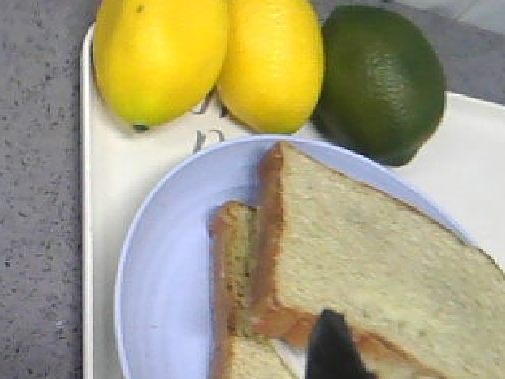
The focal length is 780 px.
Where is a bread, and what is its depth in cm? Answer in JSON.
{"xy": [397, 271], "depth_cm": 33.9}
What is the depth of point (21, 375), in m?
0.317
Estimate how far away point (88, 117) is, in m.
0.371
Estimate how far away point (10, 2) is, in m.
0.401
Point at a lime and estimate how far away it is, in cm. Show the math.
Position in the image: (381, 80)
Edge pixels: (375, 161), (389, 9)
Apparent size = sqrt((389 - 375)^2 + (161 - 9)^2) = 153 px
True size ≈ 7.8 cm
Depth = focal length * true size / apparent size = 780 * 7.8 / 153 = 39.8 cm
